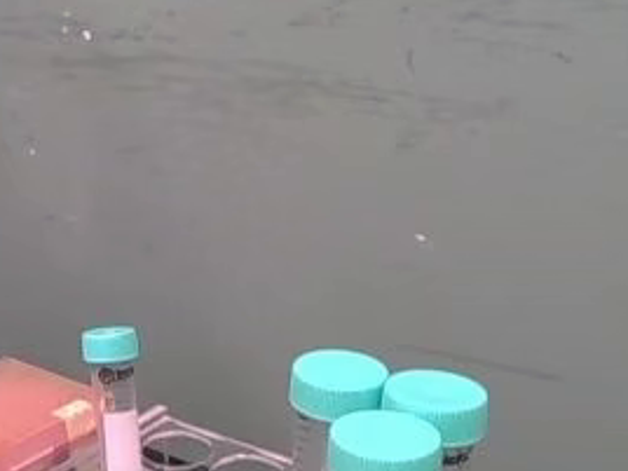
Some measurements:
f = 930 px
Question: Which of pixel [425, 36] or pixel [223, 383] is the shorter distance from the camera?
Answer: Pixel [425, 36], I think.

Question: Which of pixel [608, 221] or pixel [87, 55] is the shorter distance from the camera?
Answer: Pixel [608, 221], I think.

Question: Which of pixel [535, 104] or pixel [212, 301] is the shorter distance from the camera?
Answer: Pixel [535, 104], I think.

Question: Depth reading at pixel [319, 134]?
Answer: Roughly 72.9 centimeters from the viewpoint.

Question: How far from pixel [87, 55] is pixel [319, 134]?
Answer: Close to 24.1 centimeters.

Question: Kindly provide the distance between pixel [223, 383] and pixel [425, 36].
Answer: About 35.7 centimeters, straight-line.

